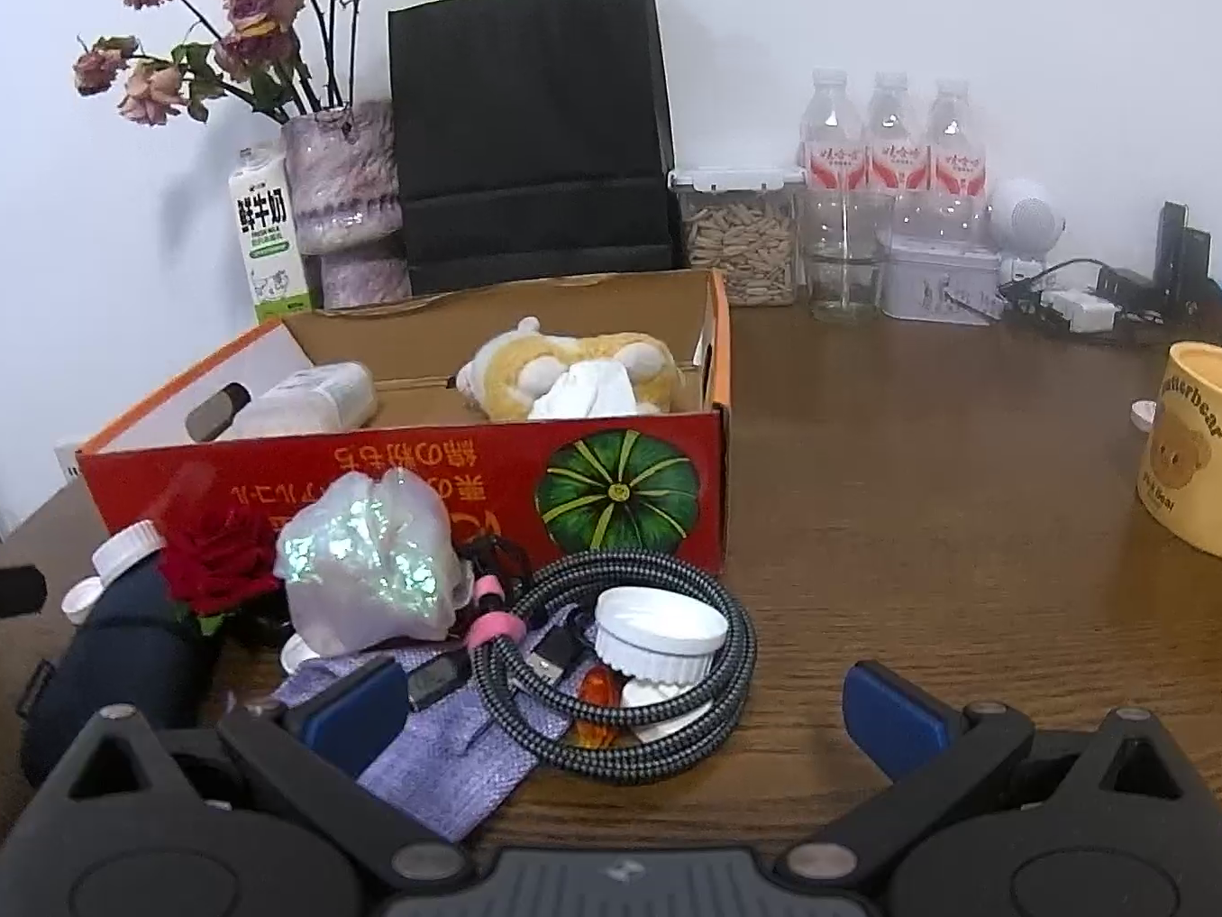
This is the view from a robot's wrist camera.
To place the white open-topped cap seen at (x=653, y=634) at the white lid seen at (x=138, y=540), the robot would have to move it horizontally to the left in the image.
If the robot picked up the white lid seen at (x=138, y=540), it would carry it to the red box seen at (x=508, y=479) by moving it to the right in the frame.
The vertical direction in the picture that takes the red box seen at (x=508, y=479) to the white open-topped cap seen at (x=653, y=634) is down.
